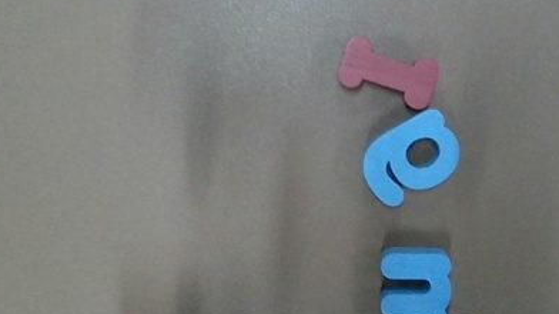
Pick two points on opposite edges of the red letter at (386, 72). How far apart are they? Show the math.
Real span ≈ 3.2 cm
Edge pixels: (341, 58), (433, 88)
Span in the image = √((433 - 341)² + (88 - 58)²) = 97 px
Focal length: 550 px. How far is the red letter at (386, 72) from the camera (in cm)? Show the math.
Depth = focal length × real span / span in the image = 550 × 3.2 / 97 = 18.1 cm
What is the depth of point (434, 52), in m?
0.190
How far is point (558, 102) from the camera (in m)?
0.191
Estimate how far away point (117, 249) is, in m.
0.198
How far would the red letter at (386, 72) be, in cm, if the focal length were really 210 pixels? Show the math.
Depth = focal length × real span / span in the image = 210 × 3.2 / 97 = 6.9 cm
